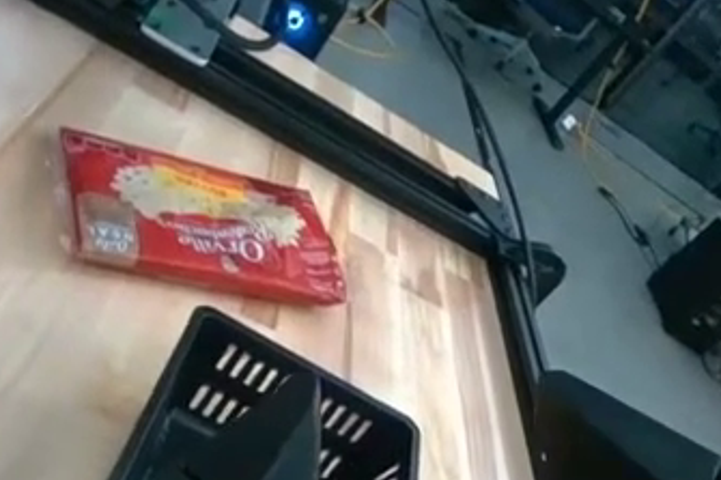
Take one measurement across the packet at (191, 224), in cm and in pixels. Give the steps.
Real size ≈ 15.7 cm
Edges: (69, 192), (341, 264)
Size in pixels = sqrt((341 - 69)^2 + (264 - 192)^2) = 281 px
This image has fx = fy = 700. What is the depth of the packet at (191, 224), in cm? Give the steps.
Depth = focal length * real size / size in pixels = 700 * 15.7 / 281 = 39.1 cm
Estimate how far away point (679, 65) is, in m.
4.27
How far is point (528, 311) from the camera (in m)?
0.55
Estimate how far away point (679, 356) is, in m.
3.24
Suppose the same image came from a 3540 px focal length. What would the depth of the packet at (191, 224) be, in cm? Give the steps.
Depth = focal length * real size / size in pixels = 3540 * 15.7 / 281 = 197.8 cm
